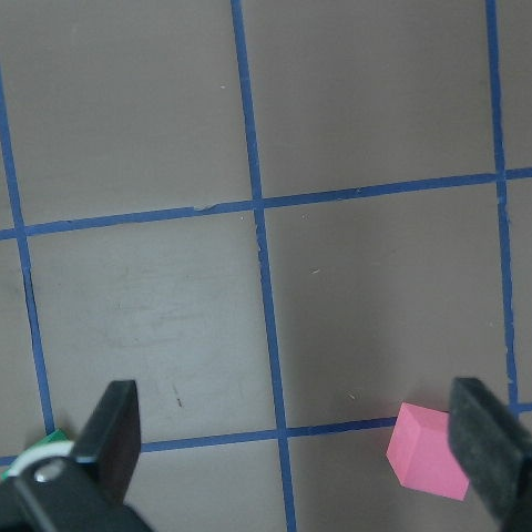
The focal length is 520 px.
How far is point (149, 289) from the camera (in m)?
0.519
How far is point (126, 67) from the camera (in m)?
0.496
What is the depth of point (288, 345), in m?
0.524
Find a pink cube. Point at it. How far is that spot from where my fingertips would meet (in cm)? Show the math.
Where the fingertips would meet: pixel (293, 390), depth: about 15.9 cm
Pink cube: pixel (426, 466), depth: about 47.0 cm
Forward = object depth - fingertip depth = 47.0 - 15.9 = 31.1 cm
Right of the fingertips: about 14.3 cm
Down from the fingertips: about 14.5 cm
Total distance = sqrt(forward^2 + right^2 + down^2) = sqrt(31.1^2 + 14.3^2 + 14.5^2) = 37.2 cm
